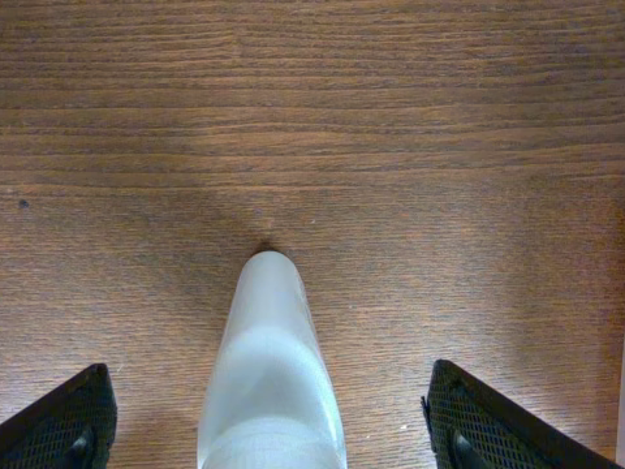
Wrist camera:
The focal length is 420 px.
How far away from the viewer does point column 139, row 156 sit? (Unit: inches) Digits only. 7
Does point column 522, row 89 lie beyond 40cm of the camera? No
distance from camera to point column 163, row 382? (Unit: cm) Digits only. 19
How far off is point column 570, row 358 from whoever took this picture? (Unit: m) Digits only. 0.20
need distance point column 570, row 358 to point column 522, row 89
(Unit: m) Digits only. 0.12
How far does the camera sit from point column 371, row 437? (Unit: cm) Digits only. 20
